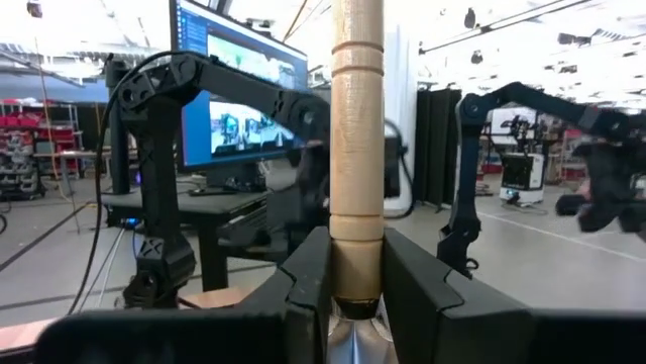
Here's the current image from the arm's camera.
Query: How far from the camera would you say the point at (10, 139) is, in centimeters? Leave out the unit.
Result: 423.0
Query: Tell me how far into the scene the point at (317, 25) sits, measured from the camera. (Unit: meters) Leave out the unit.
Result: 4.378
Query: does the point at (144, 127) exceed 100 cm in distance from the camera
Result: no
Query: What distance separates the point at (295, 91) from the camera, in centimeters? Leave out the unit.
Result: 39.9
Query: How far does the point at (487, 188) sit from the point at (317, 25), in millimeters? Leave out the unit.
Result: 3813
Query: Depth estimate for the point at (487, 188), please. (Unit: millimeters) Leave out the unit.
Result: 5582
